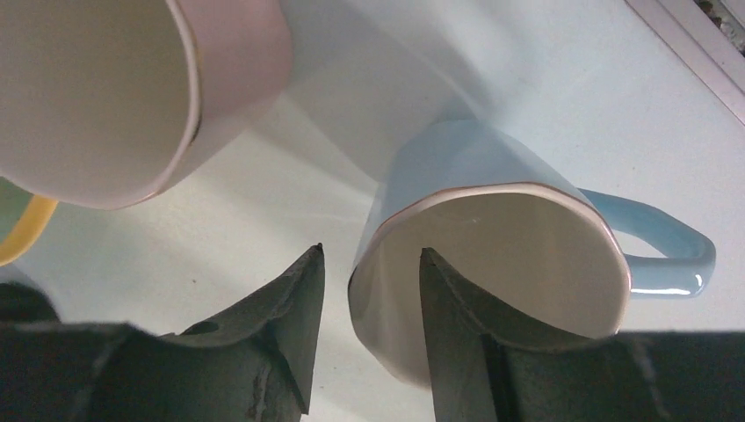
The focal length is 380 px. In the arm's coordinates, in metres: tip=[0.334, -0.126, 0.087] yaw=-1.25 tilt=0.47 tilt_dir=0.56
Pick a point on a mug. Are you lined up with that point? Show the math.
Mug: pixel (557, 272)
Where the gripper would land: (371, 254)
Gap right in the picture ≈ 0.071 m
Gap up in the picture ≈ 0.000 m
Picture right, in the arm's axes = (cos(yaw), sin(yaw)) = (cos(-1.25), sin(-1.25)) = (0.315, -0.949)
Picture up, in the arm's axes = (-sin(yaw), cos(yaw)) = (0.949, 0.315)
Move = gap right · picture right + gap up · picture up = 0.071 · (0.315, -0.949) + 0.000 · (0.949, 0.315) = (0.022, -0.067) m
Target = tip + move = (0.334, -0.126) + (0.022, -0.067) = (0.356, -0.193) m
Length of the move = √(0.022² + (-0.067)²) = 0.071 m
Lined up (within 0.02 m)? 0.071 ≥ 0.02, so no
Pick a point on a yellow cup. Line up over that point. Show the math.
Yellow cup: pixel (17, 229)
Where the gripper would land: (371, 254)
Gap right in the picture ≈ -0.175 m
Gap up in the picture ≈ -0.008 m, ignoring height (the point only appears above the landing spot because of the viewpoint)
Picture right, in the arm's axes = (cos(yaw), sin(yaw)) = (cos(-1.25), sin(-1.25)) = (0.315, -0.949)
Picture up, in the arm's axes = (-sin(yaw), cos(yaw)) = (0.949, 0.315)
Move = gap right · picture right + gap up · picture up = -0.175 · (0.315, -0.949) + (-0.008) · (0.949, 0.315) = (-0.063, 0.164) m
Target = tip + move = (0.334, -0.126) + (-0.063, 0.164) = (0.271, 0.038) m
Length of the move = √((-0.063)² + 0.164²) = 0.176 m
Already lined up (within 0.02 m)? 0.176 ≥ 0.02, so no
